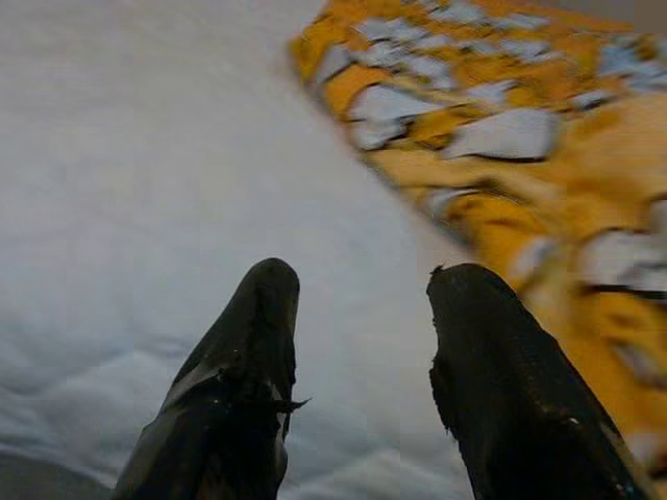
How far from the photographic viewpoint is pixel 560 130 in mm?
417

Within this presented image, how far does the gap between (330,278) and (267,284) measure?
247 mm

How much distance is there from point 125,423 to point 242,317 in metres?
0.278

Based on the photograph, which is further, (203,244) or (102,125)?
(102,125)

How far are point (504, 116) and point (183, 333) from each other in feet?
1.224

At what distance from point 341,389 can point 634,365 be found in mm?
177

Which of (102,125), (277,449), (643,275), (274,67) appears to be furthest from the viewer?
(274,67)

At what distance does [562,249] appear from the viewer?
0.307 meters

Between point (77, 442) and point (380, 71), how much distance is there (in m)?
0.492

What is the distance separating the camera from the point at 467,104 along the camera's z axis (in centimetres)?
48.2

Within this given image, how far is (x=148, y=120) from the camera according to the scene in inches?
19.10

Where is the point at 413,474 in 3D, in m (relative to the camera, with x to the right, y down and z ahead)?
(0.052, 0.147, 0.276)

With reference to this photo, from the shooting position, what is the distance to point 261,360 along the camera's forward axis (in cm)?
7.0

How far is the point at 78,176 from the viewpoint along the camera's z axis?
40.0 cm

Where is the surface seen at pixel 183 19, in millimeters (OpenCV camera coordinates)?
(-275, -422, 780)

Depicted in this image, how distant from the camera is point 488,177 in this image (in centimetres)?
37.7

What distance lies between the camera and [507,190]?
36.3 cm

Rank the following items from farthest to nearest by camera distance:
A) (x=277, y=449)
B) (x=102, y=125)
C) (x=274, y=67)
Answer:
(x=274, y=67) > (x=102, y=125) > (x=277, y=449)

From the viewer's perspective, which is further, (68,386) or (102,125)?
(102,125)

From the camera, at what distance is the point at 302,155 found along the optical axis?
46.2 centimetres

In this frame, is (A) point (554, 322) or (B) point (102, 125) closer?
(A) point (554, 322)

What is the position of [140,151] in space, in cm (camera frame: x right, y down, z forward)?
(-19.9, -10.0, 43.8)

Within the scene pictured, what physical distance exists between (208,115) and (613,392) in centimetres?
47.5
